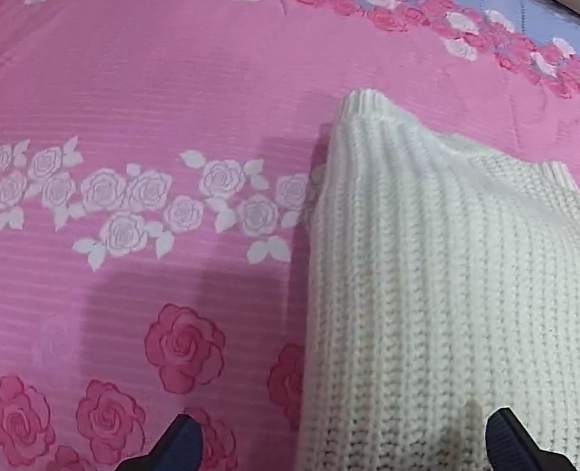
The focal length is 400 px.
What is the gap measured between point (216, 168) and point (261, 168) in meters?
0.024

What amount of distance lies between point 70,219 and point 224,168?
0.273 ft

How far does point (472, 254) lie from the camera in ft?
0.460

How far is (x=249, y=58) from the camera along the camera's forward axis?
0.821ft

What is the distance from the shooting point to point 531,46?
355 millimetres

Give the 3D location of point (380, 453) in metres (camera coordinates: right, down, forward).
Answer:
(0.028, 0.069, 0.112)

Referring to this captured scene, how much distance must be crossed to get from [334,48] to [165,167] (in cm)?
15.3

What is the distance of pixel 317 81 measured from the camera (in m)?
0.251

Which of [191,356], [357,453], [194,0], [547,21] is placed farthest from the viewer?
[547,21]

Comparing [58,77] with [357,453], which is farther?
[58,77]

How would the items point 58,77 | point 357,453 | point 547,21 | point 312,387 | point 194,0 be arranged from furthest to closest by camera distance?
point 547,21
point 194,0
point 58,77
point 312,387
point 357,453

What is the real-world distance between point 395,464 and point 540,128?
0.299 meters

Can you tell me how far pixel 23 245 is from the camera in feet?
0.563

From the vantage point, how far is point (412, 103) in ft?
0.847

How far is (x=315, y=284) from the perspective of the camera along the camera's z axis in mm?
153

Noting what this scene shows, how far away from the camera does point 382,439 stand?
11.4 centimetres

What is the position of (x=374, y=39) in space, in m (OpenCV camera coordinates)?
(0.060, -0.156, 0.287)

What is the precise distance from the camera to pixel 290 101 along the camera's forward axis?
0.238m

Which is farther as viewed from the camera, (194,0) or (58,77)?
(194,0)

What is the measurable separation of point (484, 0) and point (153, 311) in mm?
474

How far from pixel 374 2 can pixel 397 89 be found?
0.124 metres

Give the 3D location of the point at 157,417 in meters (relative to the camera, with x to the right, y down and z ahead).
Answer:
(-0.057, 0.073, 0.150)

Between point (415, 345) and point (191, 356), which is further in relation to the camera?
point (191, 356)
